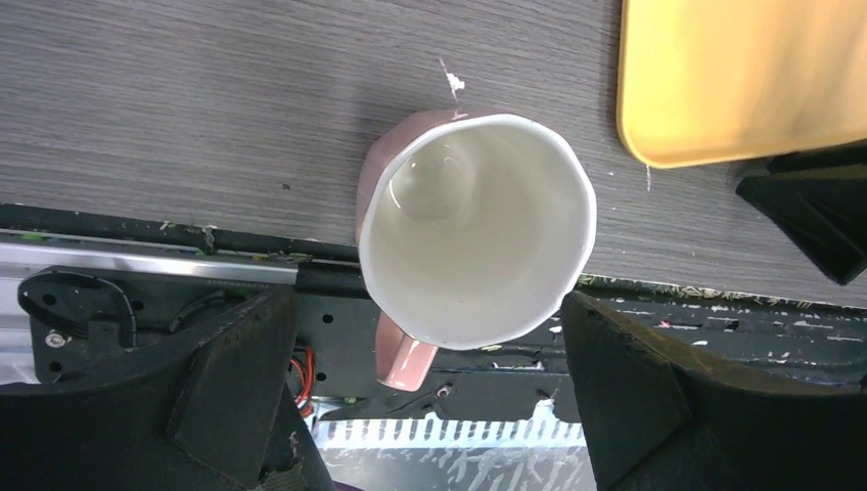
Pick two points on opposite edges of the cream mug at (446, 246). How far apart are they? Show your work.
True size: about 8.0 cm
Edge pixels: (360, 259), (595, 224)
Size in the image = sqrt((595 - 360)^2 + (259 - 224)^2) = 238 px
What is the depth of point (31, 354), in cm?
24.1
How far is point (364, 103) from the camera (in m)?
0.232
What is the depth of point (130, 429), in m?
0.068
